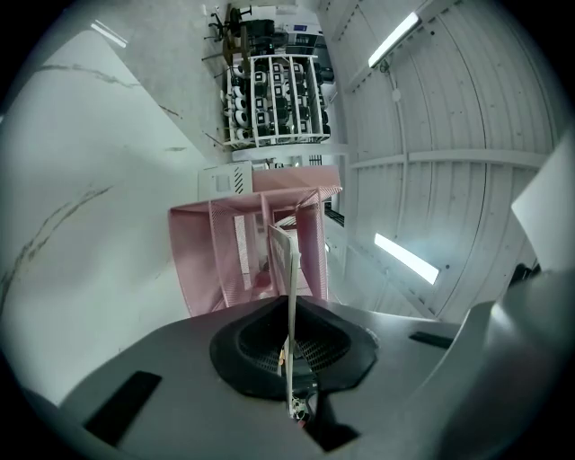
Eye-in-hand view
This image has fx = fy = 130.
**So how far away from us is the spot at pixel (329,224) in this picture?
A. 2.61 m
B. 5.17 m**
B

**Can you tell me which is farther away, the spot at pixel (407,226) or the spot at pixel (241,156)?
A. the spot at pixel (241,156)
B. the spot at pixel (407,226)**
A

**Which is closer: the spot at pixel (394,281), the spot at pixel (369,226)?
A. the spot at pixel (394,281)
B. the spot at pixel (369,226)**
A

**If I'm looking through this camera, how far away is the spot at pixel (259,115)?
A. 2.20 m
B. 1.20 m**
A

**Straight-line distance, the spot at pixel (259,115) to the spot at pixel (369,226)?
A. 6.26 m
B. 11.68 m
C. 3.35 m**
C

**From this vantage point, how far off is the spot at pixel (205,147)?
A. 1.55 m
B. 2.53 m**
A

**Based on this photo, what's the distance between the spot at pixel (205,147) and the spot at pixel (241,156)?
A. 0.24 m
B. 1.16 m
C. 0.53 m
D. 0.11 m**
B

**What is the Euclidean distance between the spot at pixel (329,224) and the spot at pixel (407,226)?
A. 6.73 m
B. 1.73 m
C. 3.42 m**
C

